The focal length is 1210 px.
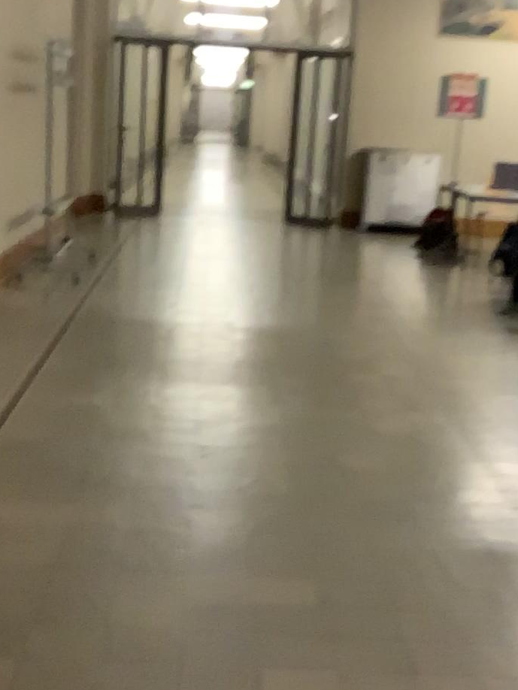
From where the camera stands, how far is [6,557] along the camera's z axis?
3560 millimetres

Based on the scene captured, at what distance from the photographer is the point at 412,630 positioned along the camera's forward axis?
10.7 ft

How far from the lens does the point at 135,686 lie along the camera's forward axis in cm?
284

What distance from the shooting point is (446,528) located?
4.08 m

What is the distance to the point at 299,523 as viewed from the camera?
4.04 metres

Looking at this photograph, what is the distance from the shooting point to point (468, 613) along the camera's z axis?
3.40 meters

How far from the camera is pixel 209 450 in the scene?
15.6 feet

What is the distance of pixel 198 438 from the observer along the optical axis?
4.87 meters
